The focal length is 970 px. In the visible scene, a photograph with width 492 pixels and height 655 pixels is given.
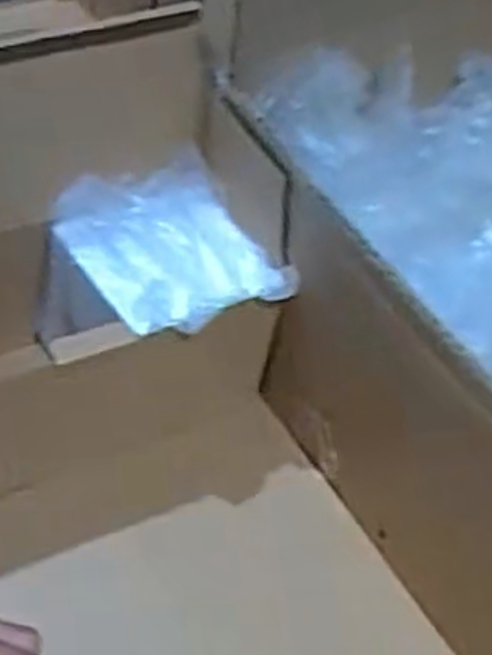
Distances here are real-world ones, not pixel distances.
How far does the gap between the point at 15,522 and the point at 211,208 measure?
189 mm

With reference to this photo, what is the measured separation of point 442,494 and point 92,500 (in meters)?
0.18

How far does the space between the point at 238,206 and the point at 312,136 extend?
4.9 centimetres

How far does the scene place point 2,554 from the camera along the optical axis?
18.70 inches

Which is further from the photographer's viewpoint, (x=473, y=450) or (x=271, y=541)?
(x=271, y=541)

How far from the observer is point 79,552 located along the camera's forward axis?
0.47m

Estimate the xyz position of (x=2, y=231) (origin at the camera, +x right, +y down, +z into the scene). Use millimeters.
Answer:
(-121, -47, 477)

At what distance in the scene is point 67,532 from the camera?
1.588 feet

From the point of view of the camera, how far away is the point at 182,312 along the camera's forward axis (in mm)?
458

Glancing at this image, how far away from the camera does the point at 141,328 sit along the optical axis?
0.45 meters

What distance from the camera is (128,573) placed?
0.47 metres

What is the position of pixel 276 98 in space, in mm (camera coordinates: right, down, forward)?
(14, -116, 511)

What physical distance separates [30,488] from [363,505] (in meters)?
0.17

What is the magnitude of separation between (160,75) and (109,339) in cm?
13.2

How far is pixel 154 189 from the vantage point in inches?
19.51

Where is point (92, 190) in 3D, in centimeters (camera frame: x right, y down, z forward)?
(-7.7, -6.7, 48.2)

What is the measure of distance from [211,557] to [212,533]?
13mm

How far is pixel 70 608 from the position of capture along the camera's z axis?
17.80 inches

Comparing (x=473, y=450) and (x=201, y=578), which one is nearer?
(x=473, y=450)

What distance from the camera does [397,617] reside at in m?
0.48

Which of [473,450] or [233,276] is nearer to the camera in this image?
[473,450]
